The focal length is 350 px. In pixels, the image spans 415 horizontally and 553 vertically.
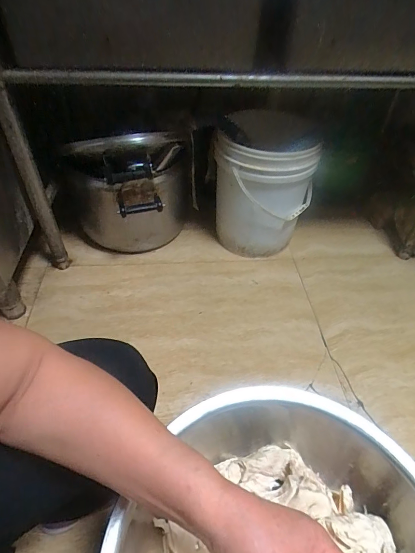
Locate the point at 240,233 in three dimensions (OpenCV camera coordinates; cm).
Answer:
(10.8, -13.9, 112.7)

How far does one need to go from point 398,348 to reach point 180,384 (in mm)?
600

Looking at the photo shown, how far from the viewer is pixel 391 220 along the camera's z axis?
1273mm

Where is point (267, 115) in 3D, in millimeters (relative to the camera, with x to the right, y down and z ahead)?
(178, -480, 1025)

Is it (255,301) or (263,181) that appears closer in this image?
(263,181)

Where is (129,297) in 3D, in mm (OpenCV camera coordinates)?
(-236, 65, 1040)

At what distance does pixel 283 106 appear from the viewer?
102.1 centimetres

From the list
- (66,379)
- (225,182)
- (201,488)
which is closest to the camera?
(201,488)

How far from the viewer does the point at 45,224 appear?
1030mm

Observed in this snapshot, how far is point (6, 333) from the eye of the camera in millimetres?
292

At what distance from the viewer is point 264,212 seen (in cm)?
102.3

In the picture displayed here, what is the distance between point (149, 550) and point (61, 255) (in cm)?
85.8

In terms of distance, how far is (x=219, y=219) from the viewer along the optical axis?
1.180 meters

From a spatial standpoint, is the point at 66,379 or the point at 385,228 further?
the point at 385,228

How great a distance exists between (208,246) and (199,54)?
598mm

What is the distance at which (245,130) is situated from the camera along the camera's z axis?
1.048 metres

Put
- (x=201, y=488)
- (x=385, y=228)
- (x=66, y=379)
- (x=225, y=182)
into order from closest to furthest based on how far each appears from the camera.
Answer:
1. (x=201, y=488)
2. (x=66, y=379)
3. (x=225, y=182)
4. (x=385, y=228)

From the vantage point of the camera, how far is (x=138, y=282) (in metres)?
1.083

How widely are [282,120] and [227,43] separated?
0.368m

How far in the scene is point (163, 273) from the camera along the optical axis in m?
1.114

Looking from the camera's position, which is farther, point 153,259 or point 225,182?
point 153,259

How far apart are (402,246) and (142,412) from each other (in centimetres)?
116.1

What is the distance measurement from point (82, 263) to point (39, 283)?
0.147 metres
